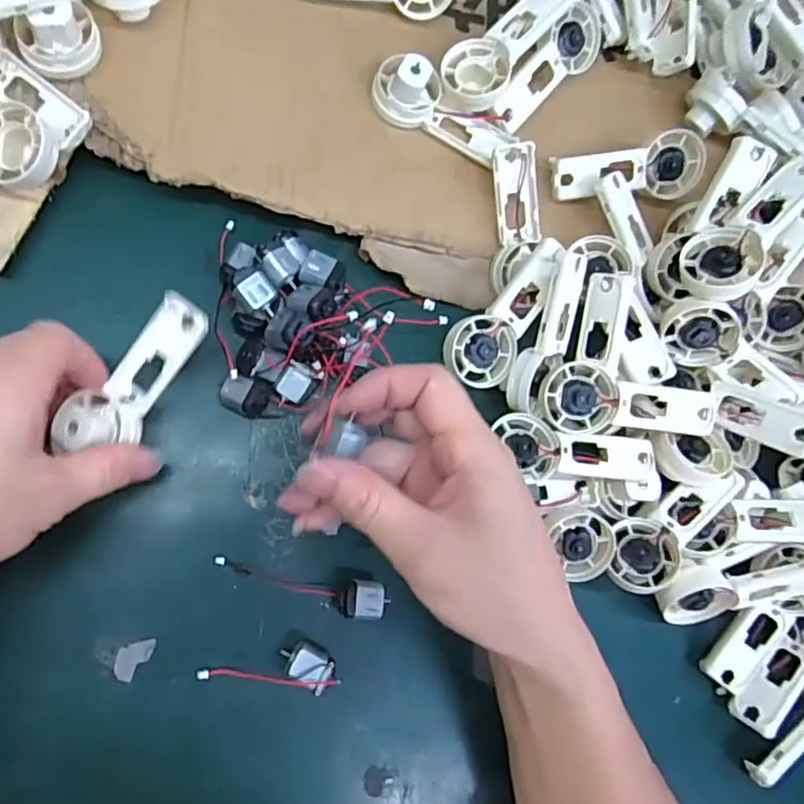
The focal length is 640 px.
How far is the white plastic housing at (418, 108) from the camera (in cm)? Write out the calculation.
Opposite edges: (379, 66), (491, 168)
Real span ≈ 8.8 cm
Span in the image = √((491 - 379)² + (168 - 66)²) = 151 px
Depth = focal length · real span / span in the image = 640 · 8.8 / 151 = 37.3 cm
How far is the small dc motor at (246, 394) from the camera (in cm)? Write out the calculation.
Opposite edges: (222, 383), (267, 405)
Real span ≈ 2.7 cm
Span in the image = √((267 - 222)² + (405 - 383)²) = 50 px
Depth = focal length · real span / span in the image = 640 · 2.7 / 50 = 34.6 cm
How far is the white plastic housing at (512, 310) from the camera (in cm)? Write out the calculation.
Opposite edges: (547, 238), (469, 387)
Real span ≈ 9.5 cm
Span in the image = √((547 - 469)² + (387 - 238)²) = 168 px
Depth = focal length · real span / span in the image = 640 · 9.5 / 168 = 36.2 cm
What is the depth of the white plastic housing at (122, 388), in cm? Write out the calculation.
Opposite edges: (197, 306), (56, 455)
Real span ≈ 9.8 cm
Span in the image = √((197 - 56)² + (455 - 306)²) = 205 px
Depth = focal length · real span / span in the image = 640 · 9.8 / 205 = 30.6 cm
